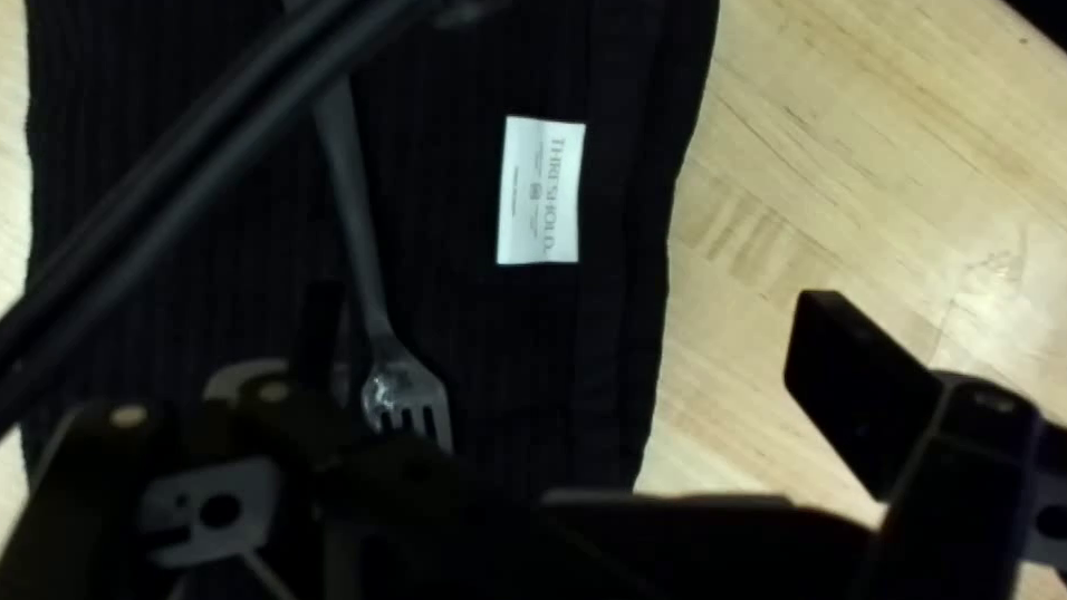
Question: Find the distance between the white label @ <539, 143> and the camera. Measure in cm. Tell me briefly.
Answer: The white label @ <539, 143> lies at roughly 22.2 cm from the camera.

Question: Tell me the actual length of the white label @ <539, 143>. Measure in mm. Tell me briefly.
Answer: Along its longest axis, the white label @ <539, 143> measures 39 mm.

